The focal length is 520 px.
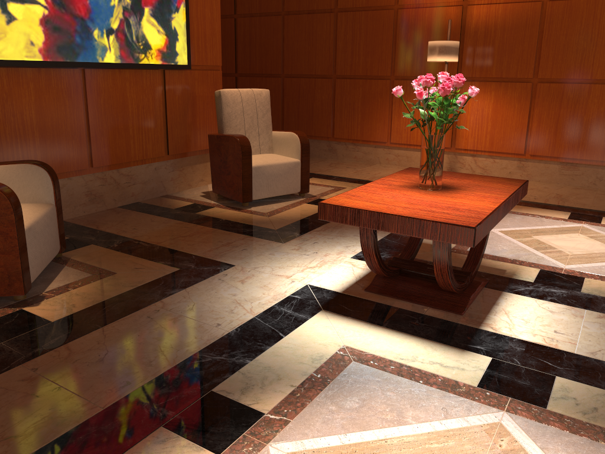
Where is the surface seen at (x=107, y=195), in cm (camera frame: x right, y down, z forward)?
(-160, -8, 431)

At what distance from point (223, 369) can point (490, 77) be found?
484 cm

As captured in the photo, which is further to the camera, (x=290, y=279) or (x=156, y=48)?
(x=156, y=48)

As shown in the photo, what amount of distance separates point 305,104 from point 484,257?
166 inches

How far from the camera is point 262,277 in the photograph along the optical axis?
2.94m

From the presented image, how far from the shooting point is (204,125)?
201 inches

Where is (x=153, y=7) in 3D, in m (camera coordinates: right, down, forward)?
(-1.22, -1.63, 4.30)

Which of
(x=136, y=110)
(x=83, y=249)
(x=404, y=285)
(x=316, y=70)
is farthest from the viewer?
(x=316, y=70)

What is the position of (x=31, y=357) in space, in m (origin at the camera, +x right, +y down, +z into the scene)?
(-1.08, 0.61, 2.09)

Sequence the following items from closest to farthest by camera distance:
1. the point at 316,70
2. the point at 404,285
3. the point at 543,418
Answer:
the point at 543,418 < the point at 404,285 < the point at 316,70

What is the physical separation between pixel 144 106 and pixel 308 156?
148cm

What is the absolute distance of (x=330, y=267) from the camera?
310 cm

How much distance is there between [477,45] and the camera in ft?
18.7

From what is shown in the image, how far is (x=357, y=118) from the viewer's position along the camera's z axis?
6652mm

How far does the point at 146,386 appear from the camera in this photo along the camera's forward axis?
1907mm

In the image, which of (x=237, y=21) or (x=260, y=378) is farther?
(x=237, y=21)

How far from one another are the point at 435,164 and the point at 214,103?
10.0 feet

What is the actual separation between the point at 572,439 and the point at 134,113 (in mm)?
3840

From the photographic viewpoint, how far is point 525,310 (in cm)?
257

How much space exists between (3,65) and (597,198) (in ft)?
16.5

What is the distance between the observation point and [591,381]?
1979 mm

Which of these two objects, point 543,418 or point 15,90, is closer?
point 543,418

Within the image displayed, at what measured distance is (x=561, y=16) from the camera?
5.23 metres
